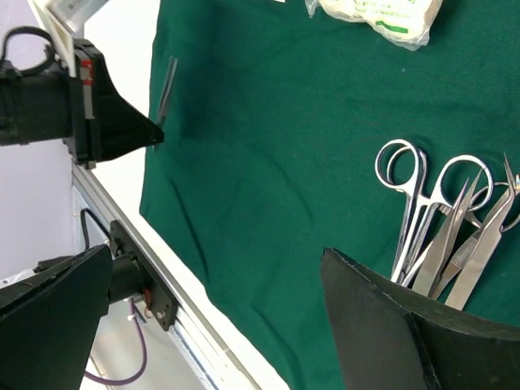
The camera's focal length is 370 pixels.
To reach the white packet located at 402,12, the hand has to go right.
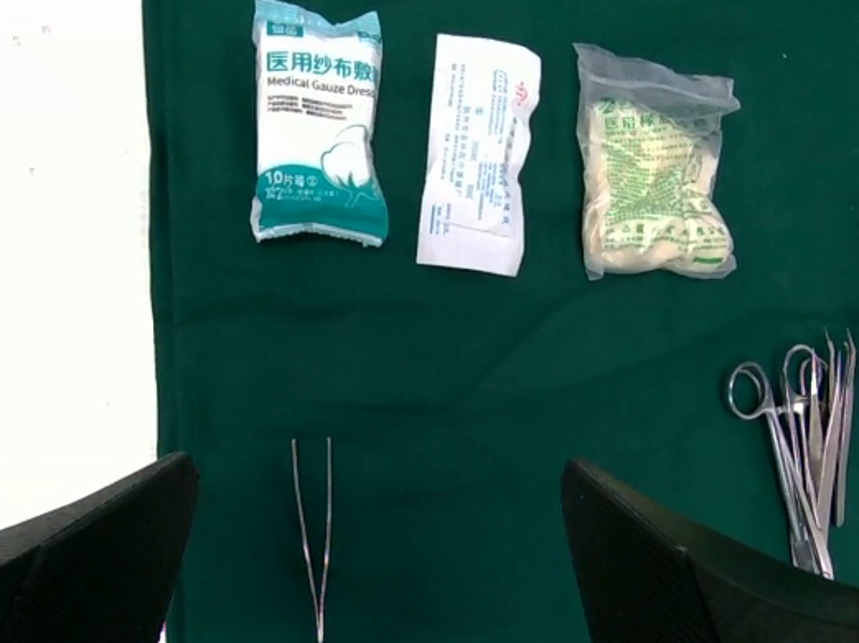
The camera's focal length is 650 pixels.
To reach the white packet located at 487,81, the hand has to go right.
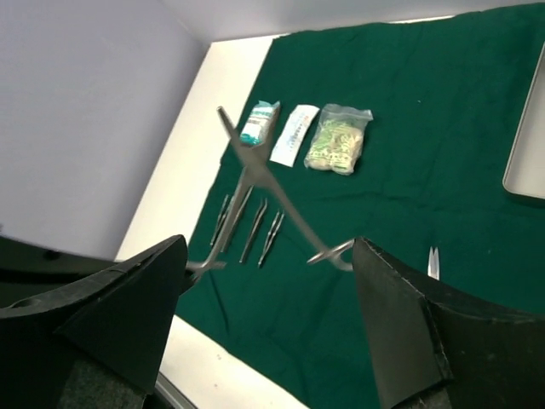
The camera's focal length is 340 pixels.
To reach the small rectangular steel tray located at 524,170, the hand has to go right.
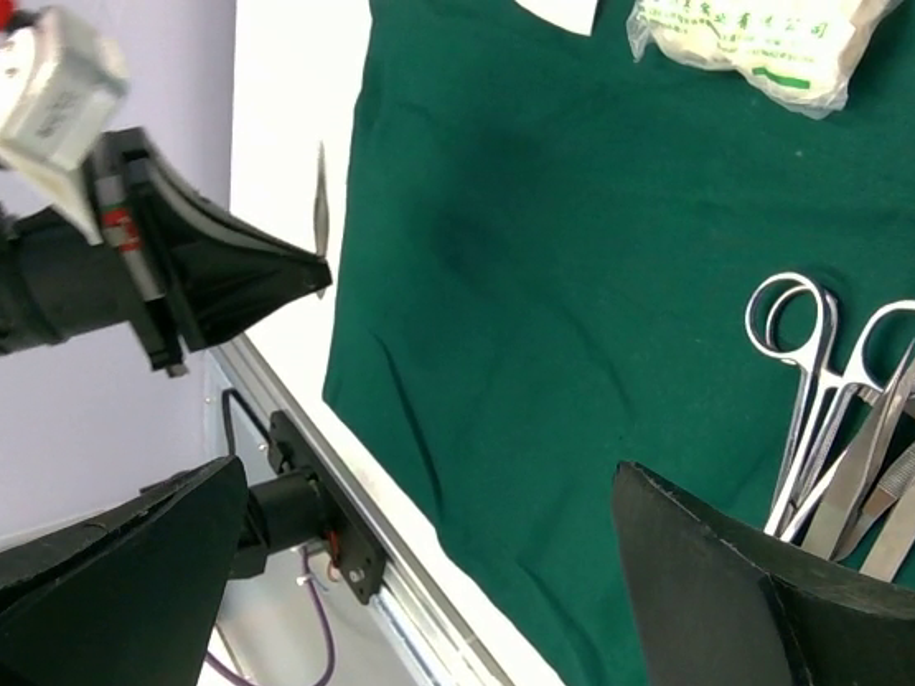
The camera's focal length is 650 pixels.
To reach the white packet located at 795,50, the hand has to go right.
